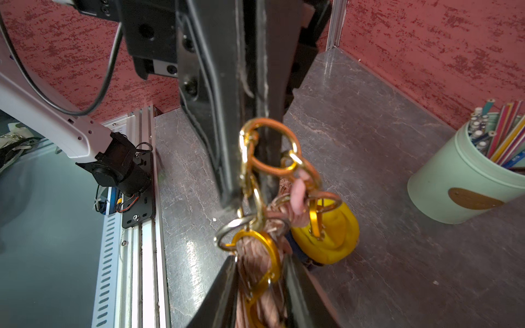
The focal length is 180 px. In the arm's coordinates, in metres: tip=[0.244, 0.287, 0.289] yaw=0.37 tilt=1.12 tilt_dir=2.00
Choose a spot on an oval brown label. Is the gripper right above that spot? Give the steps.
Oval brown label: pixel (475, 198)
Going straight down, the gripper lands at: (260, 265)
Offset right in the picture ≈ 0.295 m
Offset up in the picture ≈ 0.106 m
Picture right, in the arm's axes = (cos(yaw), sin(yaw)) = (cos(0.37), sin(0.37)) = (0.932, 0.362)
Picture up, in the arm's axes = (-sin(yaw), cos(yaw)) = (-0.362, 0.932)
Move = offset right × picture right + offset up × picture up = 0.295 × (0.932, 0.362) + 0.106 × (-0.362, 0.932) = (0.237, 0.206) m
Goal = tip + move = (0.244, 0.287) + (0.237, 0.206) = (0.481, 0.493) m
Distance to move = √(0.237² + 0.206²) = 0.314 m
Lined up (within 0.02 m)? 0.314 ≥ 0.02, so no
